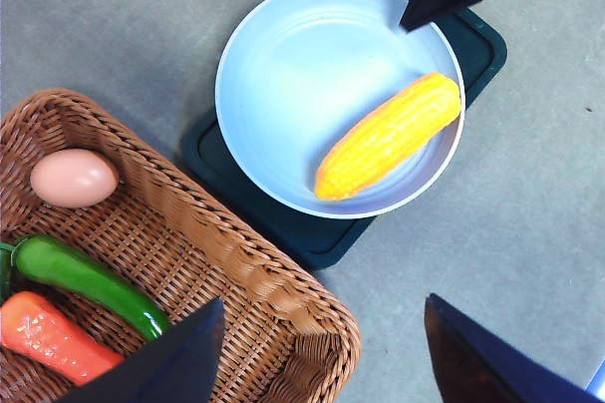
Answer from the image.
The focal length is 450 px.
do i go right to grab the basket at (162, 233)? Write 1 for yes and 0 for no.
0

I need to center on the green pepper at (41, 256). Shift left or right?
Left.

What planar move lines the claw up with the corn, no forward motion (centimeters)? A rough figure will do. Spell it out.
Right: six centimetres and up: zero centimetres.

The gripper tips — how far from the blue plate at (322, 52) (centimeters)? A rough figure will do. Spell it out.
Thirty-two centimetres.

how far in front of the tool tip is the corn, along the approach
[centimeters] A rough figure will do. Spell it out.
Twenty-four centimetres.

